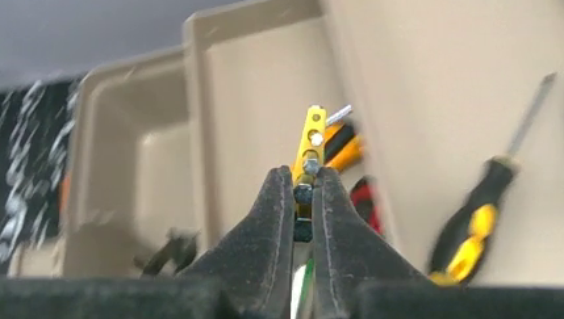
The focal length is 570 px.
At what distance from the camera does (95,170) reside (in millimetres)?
542

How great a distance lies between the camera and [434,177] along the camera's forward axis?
336 mm

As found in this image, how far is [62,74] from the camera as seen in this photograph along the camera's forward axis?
0.735 metres

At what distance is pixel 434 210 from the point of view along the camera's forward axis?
1.074 ft

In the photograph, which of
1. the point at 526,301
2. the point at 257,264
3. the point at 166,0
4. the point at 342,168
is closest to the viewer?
the point at 526,301

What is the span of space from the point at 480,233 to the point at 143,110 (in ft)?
1.357

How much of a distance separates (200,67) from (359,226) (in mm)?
393

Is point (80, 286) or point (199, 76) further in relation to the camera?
point (199, 76)

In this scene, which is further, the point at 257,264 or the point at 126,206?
the point at 126,206

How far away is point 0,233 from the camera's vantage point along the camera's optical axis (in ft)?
2.104

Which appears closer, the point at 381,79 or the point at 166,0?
the point at 381,79

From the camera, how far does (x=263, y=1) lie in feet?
1.592

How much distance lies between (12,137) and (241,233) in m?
0.686

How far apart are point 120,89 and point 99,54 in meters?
0.152

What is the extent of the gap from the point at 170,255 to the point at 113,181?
0.299 feet

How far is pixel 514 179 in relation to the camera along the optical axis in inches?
12.74

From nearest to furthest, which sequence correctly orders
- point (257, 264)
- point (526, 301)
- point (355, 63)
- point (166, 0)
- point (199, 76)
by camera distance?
1. point (526, 301)
2. point (257, 264)
3. point (355, 63)
4. point (199, 76)
5. point (166, 0)

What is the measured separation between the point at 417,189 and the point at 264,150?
15.2cm

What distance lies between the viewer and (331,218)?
0.347 feet

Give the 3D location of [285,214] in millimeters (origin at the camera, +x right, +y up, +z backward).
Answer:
(1, -10, -109)

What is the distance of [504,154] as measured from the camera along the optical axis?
33.2 cm

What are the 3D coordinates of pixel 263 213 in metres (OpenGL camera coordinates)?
(-0.003, -0.010, -0.110)

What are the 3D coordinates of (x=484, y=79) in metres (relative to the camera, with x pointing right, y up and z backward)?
(0.131, 0.052, -0.359)
